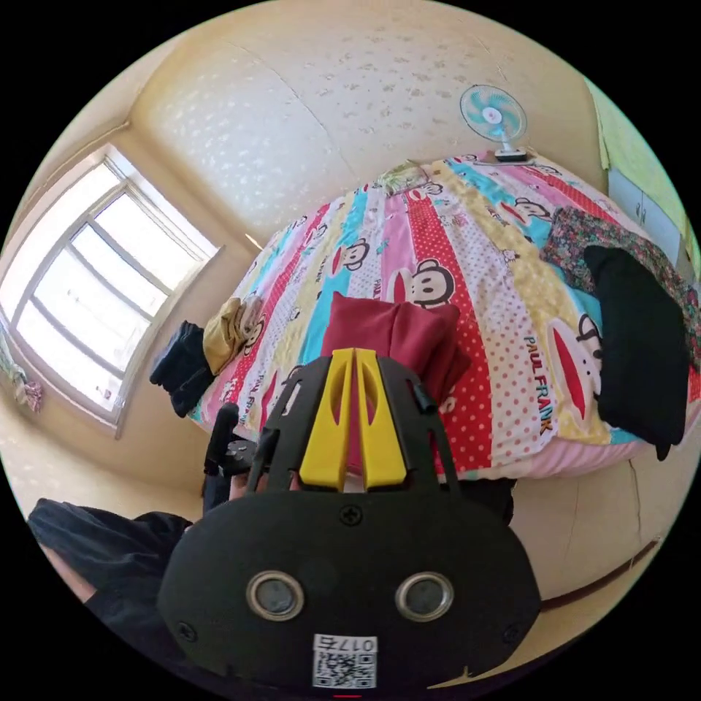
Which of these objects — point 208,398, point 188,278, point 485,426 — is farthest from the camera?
point 188,278

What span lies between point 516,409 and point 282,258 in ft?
4.139

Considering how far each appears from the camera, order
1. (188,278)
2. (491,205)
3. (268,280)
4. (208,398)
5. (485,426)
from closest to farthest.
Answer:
1. (485,426)
2. (491,205)
3. (208,398)
4. (268,280)
5. (188,278)

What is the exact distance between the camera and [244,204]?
134.6 cm

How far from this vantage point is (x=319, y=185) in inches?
46.51

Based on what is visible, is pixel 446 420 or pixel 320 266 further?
pixel 320 266

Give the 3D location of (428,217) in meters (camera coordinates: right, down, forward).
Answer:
(0.260, -0.474, 0.575)

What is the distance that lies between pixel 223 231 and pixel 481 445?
7.558 feet

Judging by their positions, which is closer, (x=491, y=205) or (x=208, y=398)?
(x=491, y=205)

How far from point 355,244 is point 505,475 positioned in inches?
31.70

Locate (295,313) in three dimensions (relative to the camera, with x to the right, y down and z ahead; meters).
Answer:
(-0.190, -0.146, 0.657)

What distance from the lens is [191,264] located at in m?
1.453

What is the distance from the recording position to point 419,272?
477 mm

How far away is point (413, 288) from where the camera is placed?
0.460 m

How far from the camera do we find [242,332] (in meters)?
0.746

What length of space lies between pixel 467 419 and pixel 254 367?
23.40 inches

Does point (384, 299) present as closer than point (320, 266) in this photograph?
Yes

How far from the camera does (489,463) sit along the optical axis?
0.749 feet

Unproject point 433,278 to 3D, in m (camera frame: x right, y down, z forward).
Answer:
(0.192, -0.188, 0.444)

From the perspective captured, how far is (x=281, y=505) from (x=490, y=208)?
0.810m

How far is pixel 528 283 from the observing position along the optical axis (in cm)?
31.0

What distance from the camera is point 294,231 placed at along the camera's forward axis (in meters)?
1.308

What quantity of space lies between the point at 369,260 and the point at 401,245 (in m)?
0.114
